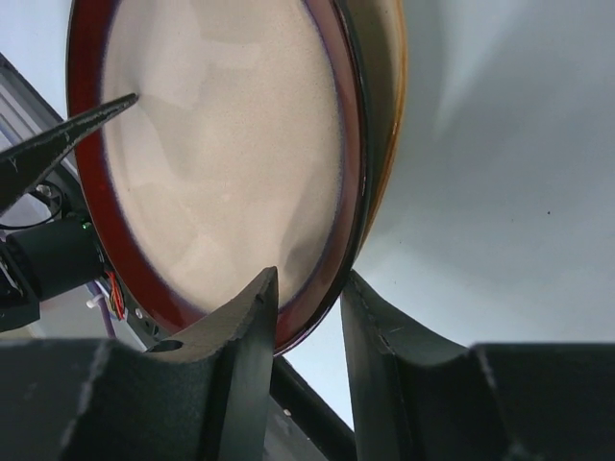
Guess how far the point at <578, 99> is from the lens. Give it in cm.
About 10.6 centimeters

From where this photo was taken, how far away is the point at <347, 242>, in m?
About 0.132 meters

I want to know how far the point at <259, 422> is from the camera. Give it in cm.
About 9.2 centimeters

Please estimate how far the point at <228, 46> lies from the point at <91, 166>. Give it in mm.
About 130 millimeters

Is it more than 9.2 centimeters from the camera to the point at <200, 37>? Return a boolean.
True

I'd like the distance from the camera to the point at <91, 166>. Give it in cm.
About 23.0 centimeters

